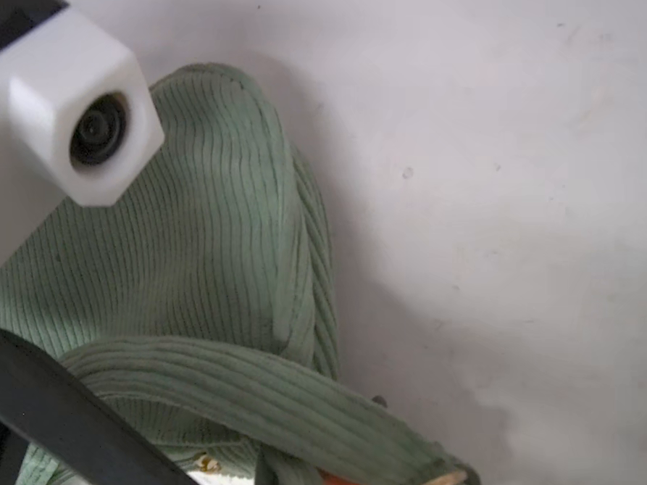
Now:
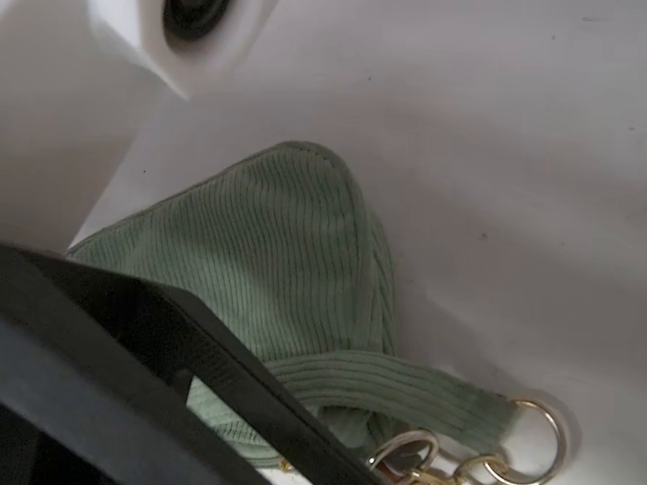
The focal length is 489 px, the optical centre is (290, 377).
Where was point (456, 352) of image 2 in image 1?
[393, 308]
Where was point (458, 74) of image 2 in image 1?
out of view
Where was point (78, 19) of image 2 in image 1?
moved
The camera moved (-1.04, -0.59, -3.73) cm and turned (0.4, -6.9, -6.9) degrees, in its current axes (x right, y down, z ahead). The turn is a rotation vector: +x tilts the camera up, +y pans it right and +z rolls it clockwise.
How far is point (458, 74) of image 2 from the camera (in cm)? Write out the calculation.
Match in image 1: out of view, so can't triangulate
Depth by eye ≈ 21.7 cm
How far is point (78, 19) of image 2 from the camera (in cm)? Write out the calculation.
Match in image 1: it moved, so can't triangulate
Depth by eye ≈ 8.0 cm
